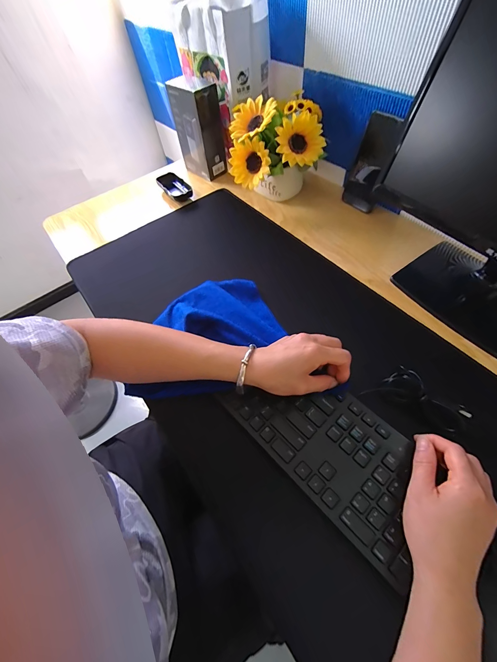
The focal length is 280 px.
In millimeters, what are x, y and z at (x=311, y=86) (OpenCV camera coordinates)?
(132, -511, 588)

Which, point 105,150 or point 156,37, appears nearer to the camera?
point 156,37

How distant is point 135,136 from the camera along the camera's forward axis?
131.2cm

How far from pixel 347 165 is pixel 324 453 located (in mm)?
596

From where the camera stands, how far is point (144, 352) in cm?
34.0

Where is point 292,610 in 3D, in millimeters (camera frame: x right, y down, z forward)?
(48, 309, 311)

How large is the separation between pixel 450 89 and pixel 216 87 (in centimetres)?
50.0

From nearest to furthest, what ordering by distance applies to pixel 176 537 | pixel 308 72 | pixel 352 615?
pixel 352 615 < pixel 176 537 < pixel 308 72

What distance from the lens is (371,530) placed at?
0.288 metres

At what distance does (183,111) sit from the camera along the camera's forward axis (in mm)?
622

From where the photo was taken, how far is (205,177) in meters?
0.721

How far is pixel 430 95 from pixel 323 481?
0.818m

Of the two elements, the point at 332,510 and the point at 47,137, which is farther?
the point at 47,137

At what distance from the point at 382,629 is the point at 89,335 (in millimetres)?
408

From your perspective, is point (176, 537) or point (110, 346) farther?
point (176, 537)

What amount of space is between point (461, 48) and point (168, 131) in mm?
1100

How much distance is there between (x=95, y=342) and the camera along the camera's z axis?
0.325 m

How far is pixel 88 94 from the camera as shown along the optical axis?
1.175 m

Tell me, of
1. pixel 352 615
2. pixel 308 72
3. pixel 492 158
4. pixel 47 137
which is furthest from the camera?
pixel 47 137

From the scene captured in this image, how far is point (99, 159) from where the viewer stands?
1.321m

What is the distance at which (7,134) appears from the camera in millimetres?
1140

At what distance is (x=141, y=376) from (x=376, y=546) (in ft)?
1.046

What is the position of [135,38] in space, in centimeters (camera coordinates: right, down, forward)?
(-40.9, -105.6, 101.4)
